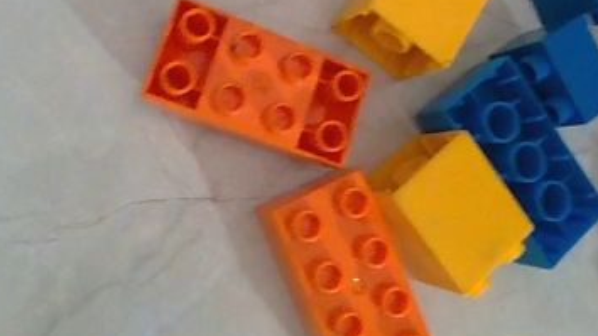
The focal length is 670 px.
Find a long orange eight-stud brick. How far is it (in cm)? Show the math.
Pixel: (347, 284)
Edge pixels: (299, 310), (402, 267)
Size in the image = sqrt((402 - 299)^2 + (310 - 267)^2) = 112 px
True size ≈ 3.3 cm
Depth = focal length * true size / size in the image = 670 * 3.3 / 112 = 19.7 cm
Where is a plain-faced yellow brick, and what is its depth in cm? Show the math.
Pixel: (448, 211)
Edge pixels: (400, 146), (492, 276)
Size in the image = sqrt((492 - 400)^2 + (276 - 146)^2) = 159 px
True size ≈ 4.9 cm
Depth = focal length * true size / size in the image = 670 * 4.9 / 159 = 20.6 cm
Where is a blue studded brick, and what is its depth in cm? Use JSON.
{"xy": [532, 157], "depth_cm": 21.9}
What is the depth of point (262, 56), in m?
0.193
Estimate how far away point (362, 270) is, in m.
0.198
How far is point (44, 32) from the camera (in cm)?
19.6
